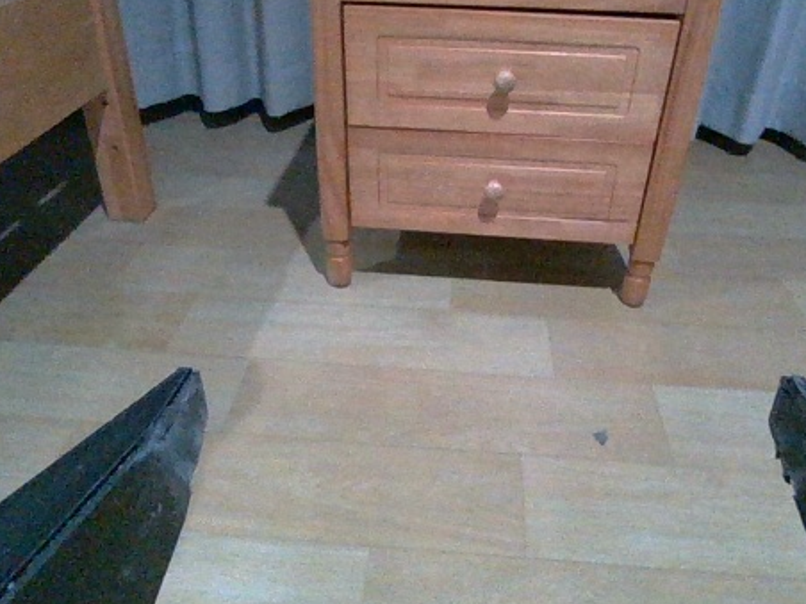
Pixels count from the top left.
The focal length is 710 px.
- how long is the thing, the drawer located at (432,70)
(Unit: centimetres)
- 35.9 cm.
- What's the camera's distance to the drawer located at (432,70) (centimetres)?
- 80.7 cm.
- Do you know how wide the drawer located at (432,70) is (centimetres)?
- 13.7 cm.
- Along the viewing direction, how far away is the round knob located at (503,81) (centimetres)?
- 80.3 cm.
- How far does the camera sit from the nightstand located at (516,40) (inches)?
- 30.8 in.
